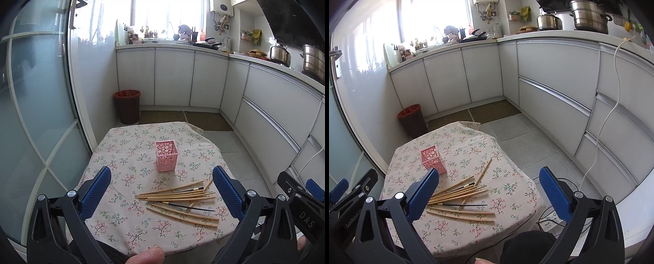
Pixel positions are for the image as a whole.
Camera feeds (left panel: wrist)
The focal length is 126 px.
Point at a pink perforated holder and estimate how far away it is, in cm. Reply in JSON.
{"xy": [167, 156], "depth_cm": 42.0}
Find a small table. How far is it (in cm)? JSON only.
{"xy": [114, 215], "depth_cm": 31.3}
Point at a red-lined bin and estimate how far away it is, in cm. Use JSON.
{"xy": [127, 106], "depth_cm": 110.1}
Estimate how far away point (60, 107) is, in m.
0.33
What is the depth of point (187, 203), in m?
0.37
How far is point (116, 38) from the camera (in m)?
0.93
